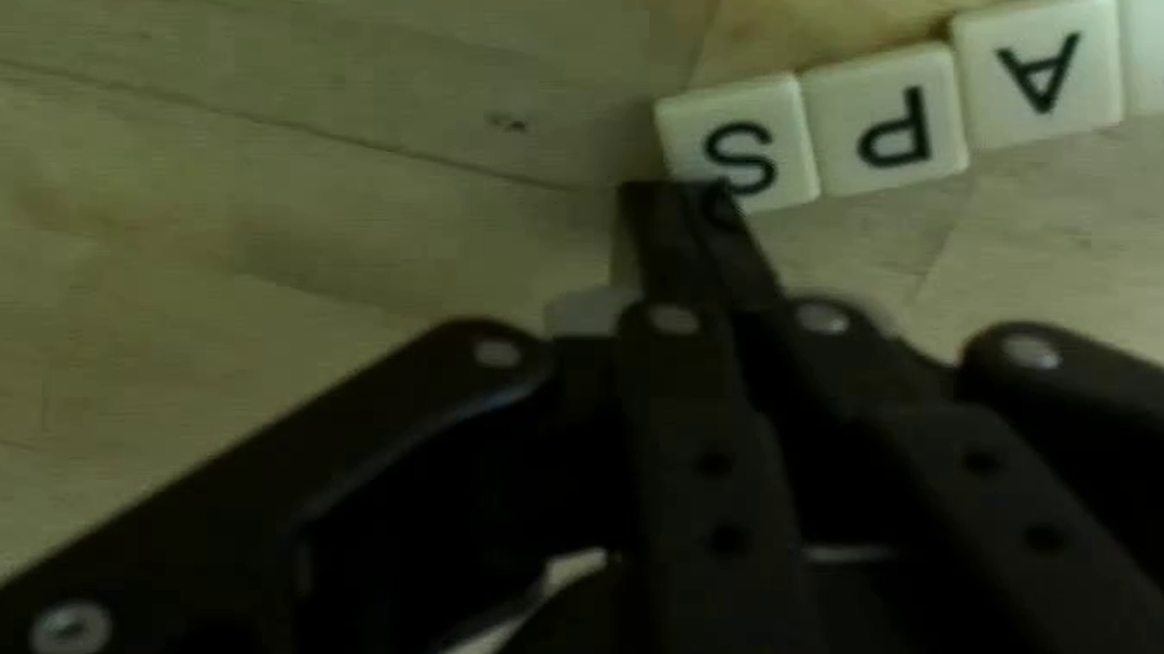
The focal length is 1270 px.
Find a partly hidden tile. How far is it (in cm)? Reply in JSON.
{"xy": [731, 128], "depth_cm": 16.9}
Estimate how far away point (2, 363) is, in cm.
20.3
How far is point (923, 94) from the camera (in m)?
0.16
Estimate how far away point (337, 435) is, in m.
0.11
